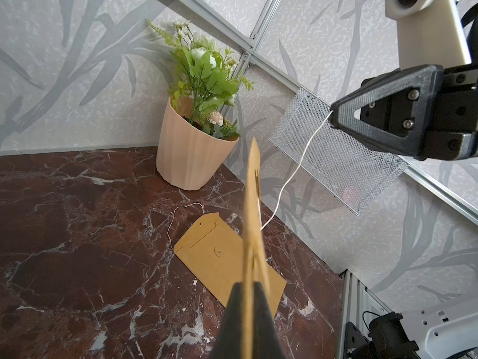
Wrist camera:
gripper to the flower pot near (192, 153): go left or go right?
Answer: left
For the potted plant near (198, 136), what's the left/right correction for the gripper? No need to be exact. Write numbers in words.
Answer: left: eleven centimetres
would 90 centimetres of forward travel leave the gripper short of the flower pot
Write 1 for yes and 0 for no.
Answer: 0
Ignoring left-right and up-down, how far ahead of the fingers along the tool axis is the potted plant? No need to be exact. Write numbers in words.
Answer: thirty-nine centimetres
